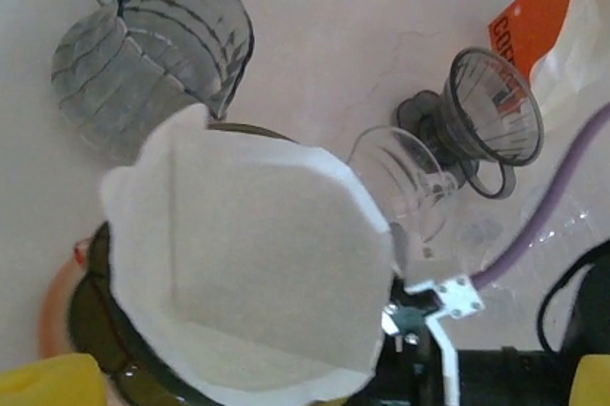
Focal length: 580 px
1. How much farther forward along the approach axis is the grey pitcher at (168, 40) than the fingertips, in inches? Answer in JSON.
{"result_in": 11.9}
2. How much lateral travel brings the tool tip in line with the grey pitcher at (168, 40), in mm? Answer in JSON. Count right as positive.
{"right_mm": -108}
